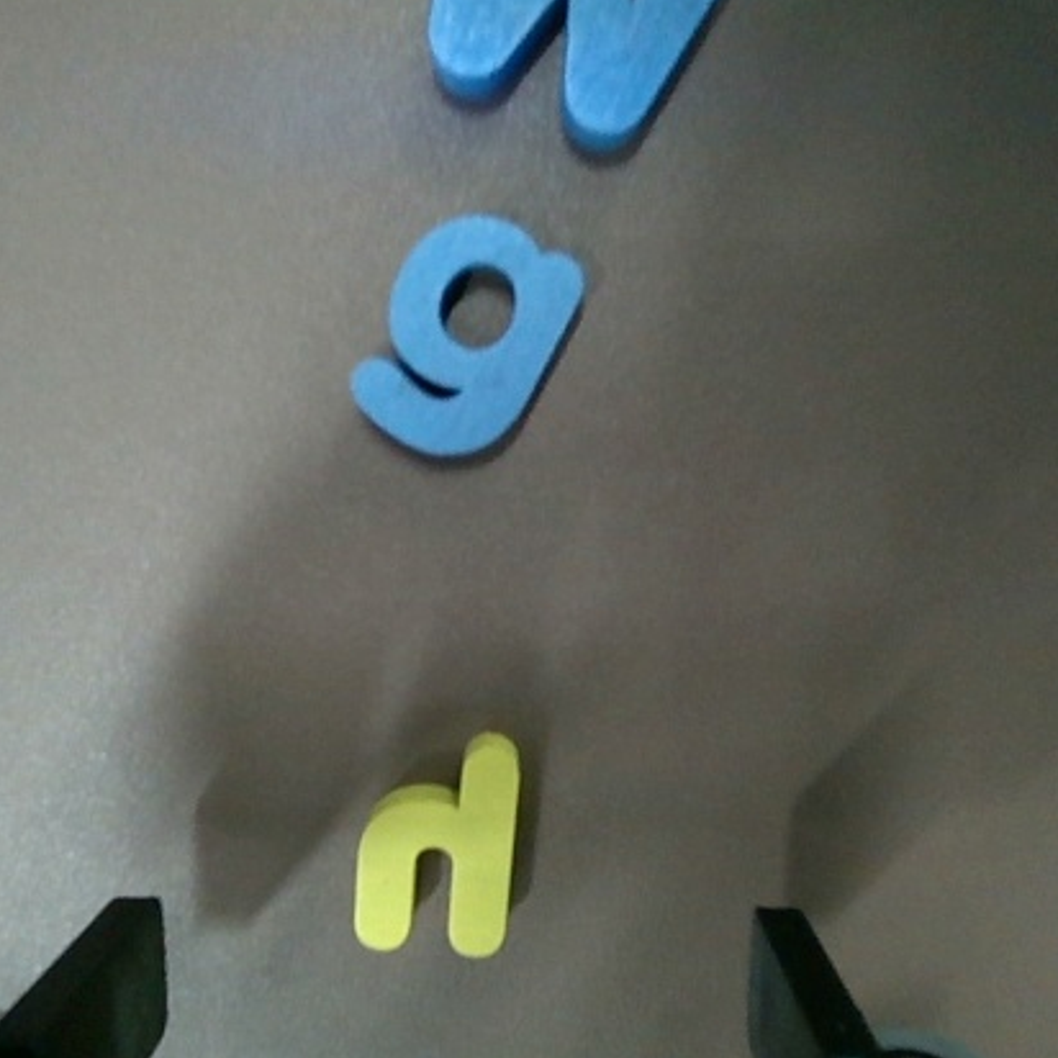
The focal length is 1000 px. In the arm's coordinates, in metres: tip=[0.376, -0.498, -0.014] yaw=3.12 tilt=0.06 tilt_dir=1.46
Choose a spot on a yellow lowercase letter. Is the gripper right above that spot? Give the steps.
Yellow lowercase letter: pixel (442, 846)
Where the gripper would land: (459, 954)
Gap right in the image ≈ -0.002 m
Gap up in the image ≈ 0.025 m
Image right, in the arm's axes = (cos(yaw), sin(yaw)) = (cos(3.12), sin(3.12)) = (-1.000, 0.022)
Image up, in the arm's axes = (-sin(yaw), cos(yaw)) = (-0.022, -1.000)
Move = gap right · image right + gap up · image up = -0.002 · (-1.000, 0.022) + 0.025 · (-0.022, -1.000) = (0.001, -0.025) m
New position = tip + move = (0.376, -0.498) + (0.001, -0.025) = (0.377, -0.523) m
Distance to move = √(0.001² + (-0.025)²) = 0.025 m
Lined up (within 0.02 m)? 0.025 ≥ 0.02, so no
